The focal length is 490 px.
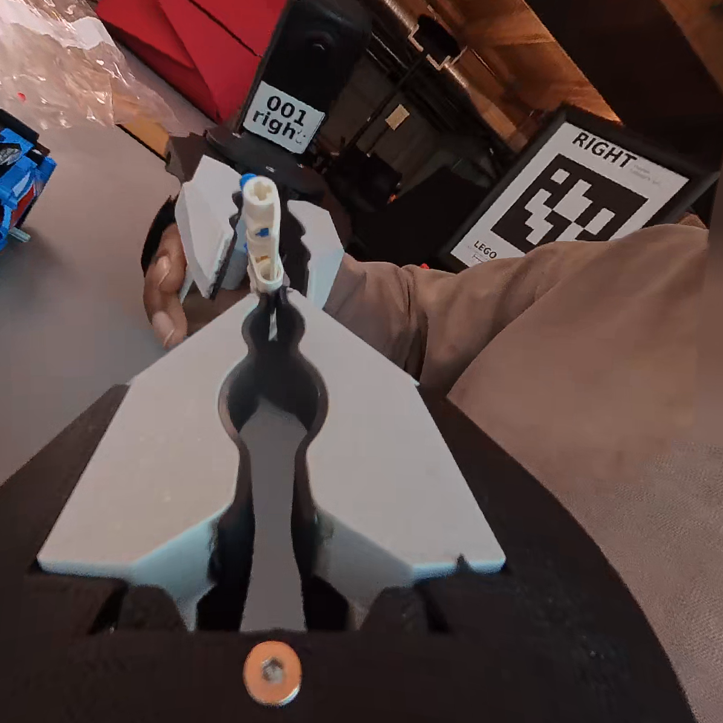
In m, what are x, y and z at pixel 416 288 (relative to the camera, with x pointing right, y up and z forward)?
(0.042, 0.064, 0.438)

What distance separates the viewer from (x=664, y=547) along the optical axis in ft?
0.767

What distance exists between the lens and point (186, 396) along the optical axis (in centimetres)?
8.9

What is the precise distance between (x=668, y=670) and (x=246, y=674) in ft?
0.154

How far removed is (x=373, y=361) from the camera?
0.105 m

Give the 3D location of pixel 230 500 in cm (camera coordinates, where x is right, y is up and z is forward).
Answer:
(-2.0, -2.1, 7.1)

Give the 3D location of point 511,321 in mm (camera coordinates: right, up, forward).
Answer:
(107, 31, 396)

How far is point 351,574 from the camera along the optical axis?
0.072 meters

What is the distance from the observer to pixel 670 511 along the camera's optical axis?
24.2 cm

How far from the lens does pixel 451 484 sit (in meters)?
0.080

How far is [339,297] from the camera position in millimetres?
376

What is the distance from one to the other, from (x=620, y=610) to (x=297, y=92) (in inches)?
10.45

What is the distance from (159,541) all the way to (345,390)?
0.044m

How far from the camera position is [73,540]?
6.2 cm

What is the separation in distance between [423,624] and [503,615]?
0.010 metres

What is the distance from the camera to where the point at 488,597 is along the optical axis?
6.6 centimetres
